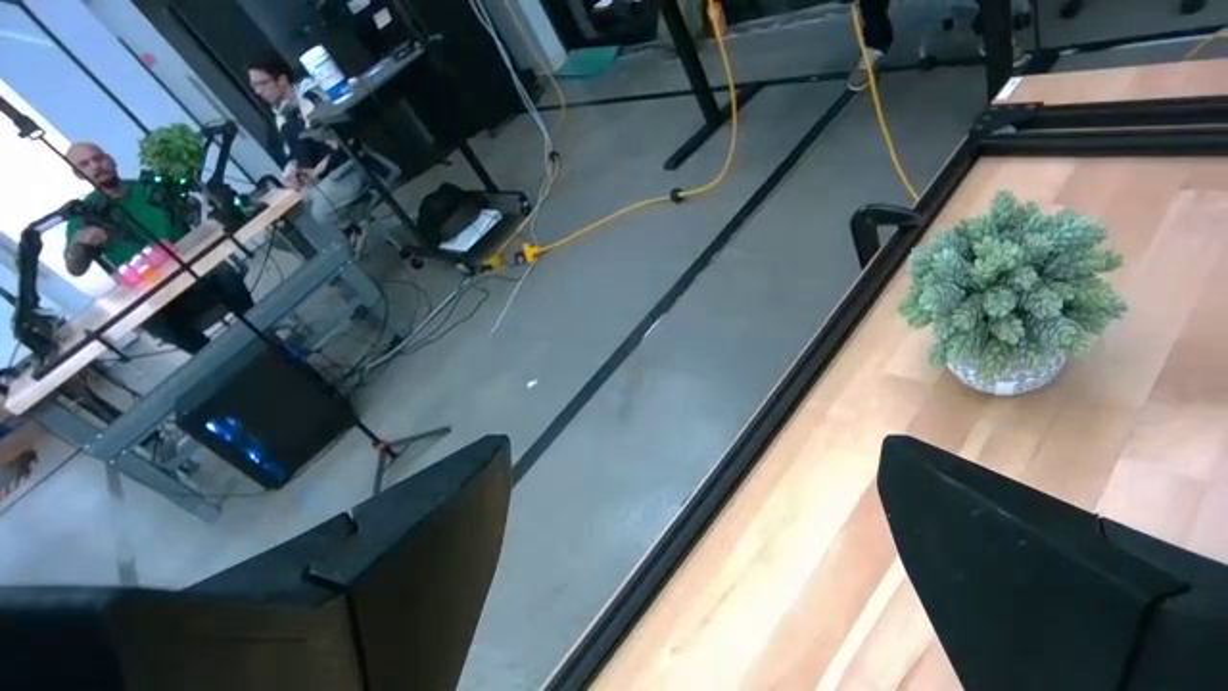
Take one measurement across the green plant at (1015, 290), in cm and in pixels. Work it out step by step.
Physical size ≈ 11.8 cm
Edge pixels: (969, 220), (1058, 354)
Size in pixels = √((1058 - 969)² + (354 - 220)²) = 161 px
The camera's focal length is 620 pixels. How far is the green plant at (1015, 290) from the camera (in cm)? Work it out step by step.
Depth = focal length · physical size / size in pixels = 620 · 11.8 / 161 = 45.4 cm
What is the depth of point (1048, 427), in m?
0.47
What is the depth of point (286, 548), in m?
0.07
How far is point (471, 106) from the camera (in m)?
3.88
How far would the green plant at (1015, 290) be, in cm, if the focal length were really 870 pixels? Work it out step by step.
Depth = focal length · physical size / size in pixels = 870 · 11.8 / 161 = 63.8 cm
